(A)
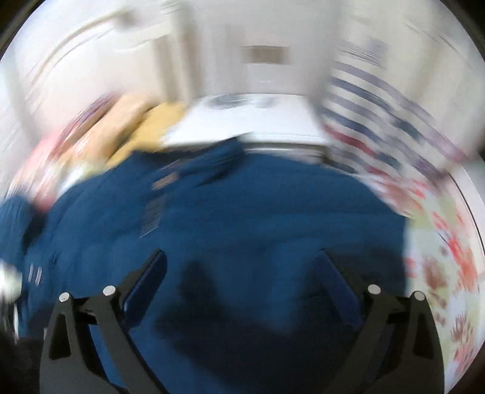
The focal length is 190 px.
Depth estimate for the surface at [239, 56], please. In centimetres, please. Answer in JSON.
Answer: {"result_cm": 66.5}
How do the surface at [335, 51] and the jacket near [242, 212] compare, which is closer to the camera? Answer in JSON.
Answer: {"result": "jacket near [242, 212]"}
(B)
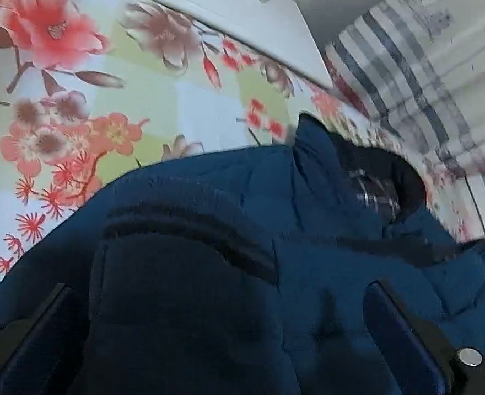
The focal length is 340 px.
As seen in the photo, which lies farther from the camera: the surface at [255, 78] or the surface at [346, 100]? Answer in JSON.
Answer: {"result": "surface at [346, 100]"}
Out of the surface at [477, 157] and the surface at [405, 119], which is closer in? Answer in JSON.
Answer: {"result": "surface at [477, 157]"}
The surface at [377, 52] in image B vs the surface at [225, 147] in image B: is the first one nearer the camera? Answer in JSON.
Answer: {"result": false}
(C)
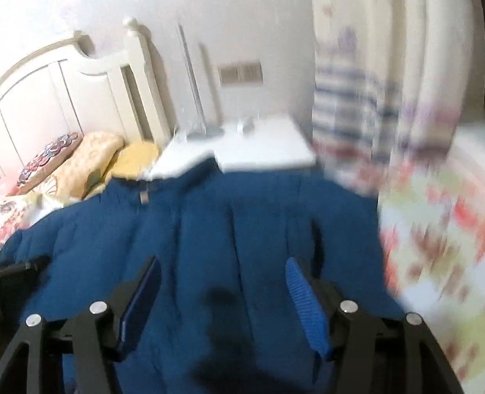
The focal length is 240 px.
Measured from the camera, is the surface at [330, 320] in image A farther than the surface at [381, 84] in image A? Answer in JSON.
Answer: {"result": false}
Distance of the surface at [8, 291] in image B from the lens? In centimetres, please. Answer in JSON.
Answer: {"result_cm": 10.6}
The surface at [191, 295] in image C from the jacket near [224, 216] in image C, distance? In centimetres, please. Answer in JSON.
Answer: {"result_cm": 9.4}
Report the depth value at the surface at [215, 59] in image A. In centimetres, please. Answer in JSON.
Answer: {"result_cm": 68.0}
